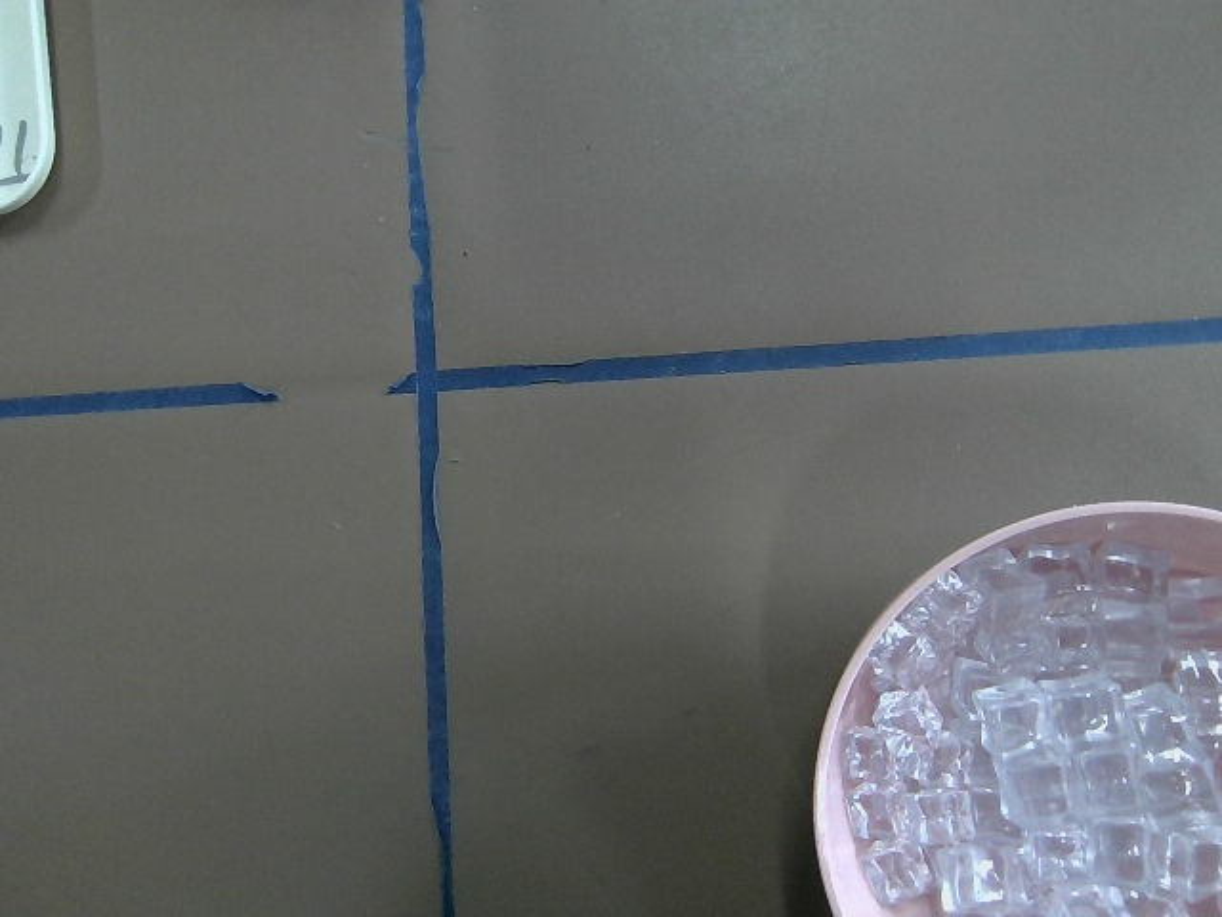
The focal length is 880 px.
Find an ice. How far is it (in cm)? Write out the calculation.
Pixel: (898, 870)
Edges: (868, 879), (924, 860)
Apparent size = √((924 - 868)² + (879 - 860)²) = 59 px
Physical size ≈ 2.2 cm
Depth = focal length × physical size / apparent size = 880 × 2.2 / 59 = 32.8 cm
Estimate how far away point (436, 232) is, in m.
0.411
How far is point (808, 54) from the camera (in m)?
0.390
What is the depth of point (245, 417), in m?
0.423
